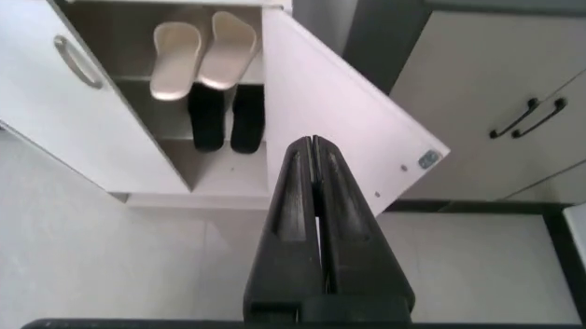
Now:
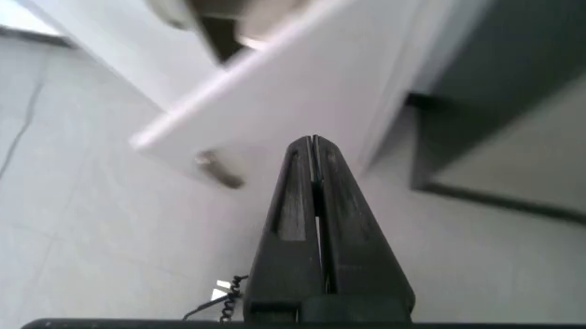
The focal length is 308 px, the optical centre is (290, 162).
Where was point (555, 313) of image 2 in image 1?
[457, 291]
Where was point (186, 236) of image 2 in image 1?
[111, 304]
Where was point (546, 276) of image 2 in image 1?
[443, 261]
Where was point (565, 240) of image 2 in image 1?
[450, 229]
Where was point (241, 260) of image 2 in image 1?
[175, 315]
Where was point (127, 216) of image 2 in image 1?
[37, 299]
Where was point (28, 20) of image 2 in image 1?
out of view
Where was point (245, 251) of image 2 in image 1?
[179, 304]
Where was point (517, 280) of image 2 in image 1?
[424, 270]
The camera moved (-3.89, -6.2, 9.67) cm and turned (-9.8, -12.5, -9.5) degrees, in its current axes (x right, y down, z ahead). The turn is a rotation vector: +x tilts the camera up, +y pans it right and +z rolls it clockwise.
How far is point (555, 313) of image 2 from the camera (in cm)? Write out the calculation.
Same point in image 1: (457, 291)
Lens distortion: small
Corrected for the turn = (457, 291) rotated by (9.8, 12.5, 9.5) degrees = (518, 280)
Parallax in x = 518 − 555 = -37 px
Pixels from centre = 518 − 290 = 228 px
Depth = (focal length × move right − pixels from centre × move ahead) / parallax = (308 × (-3.89) − 228 × 9.67) / (-37) = (-1198.12 − 2204.76) / (-37) = -3402.88 / (-37) = 92.0 cm
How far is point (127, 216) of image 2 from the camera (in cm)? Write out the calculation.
Same point in image 1: (37, 299)
Lens distortion: small
Corrected for the turn = (37, 299) rotated by (9.8, 12.5, 9.5) degrees = (130, 196)
Parallax in y = 196 − 216 = -20 px
Pixels from centre = 196 − 162 = 34 px
Depth = (focal length × move down − pixels from centre × move ahead) / parallax = (308 × (-6.2) − 34 × 9.67) / (-20) = (-1909.6 − 328.78) / (-20) = -2238.38 / (-20) = 111.9 cm
